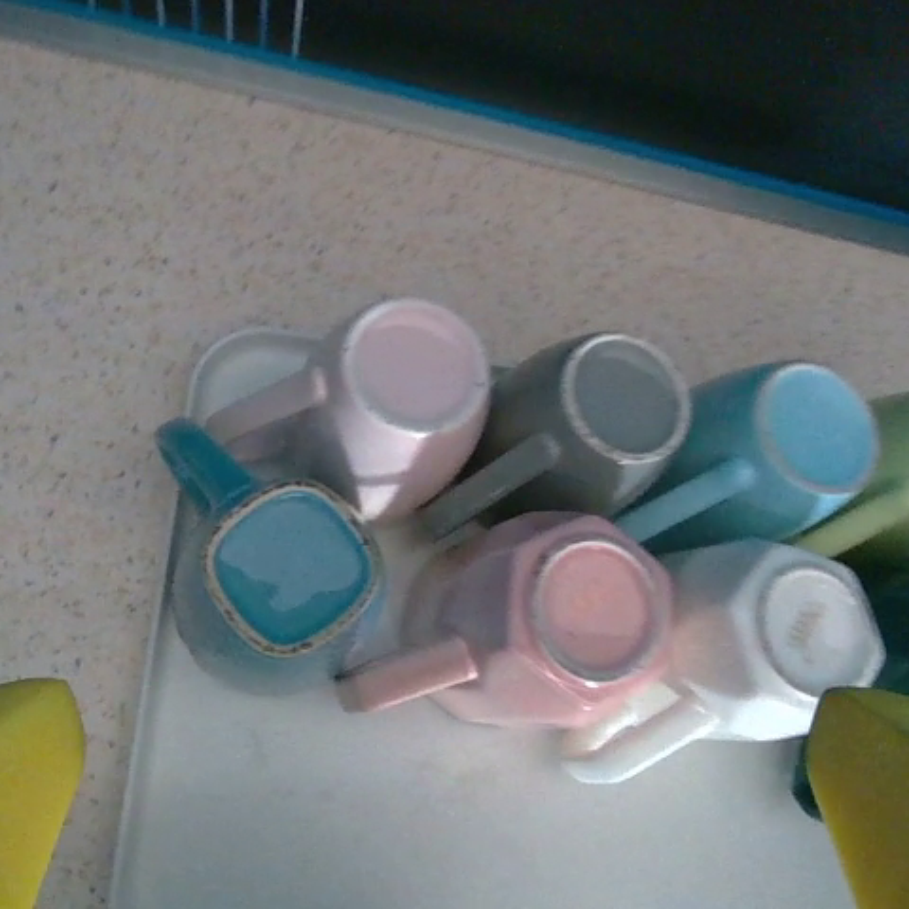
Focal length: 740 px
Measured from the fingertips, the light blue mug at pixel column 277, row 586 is 13.9 cm away.
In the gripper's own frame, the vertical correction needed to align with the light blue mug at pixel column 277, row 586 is 6.4 cm down.
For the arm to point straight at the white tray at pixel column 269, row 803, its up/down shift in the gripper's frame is 19.0 cm down.
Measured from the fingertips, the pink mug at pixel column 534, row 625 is 14.4 cm away.
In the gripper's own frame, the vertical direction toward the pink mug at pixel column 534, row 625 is down.
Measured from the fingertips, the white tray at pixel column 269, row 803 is 24.2 cm away.
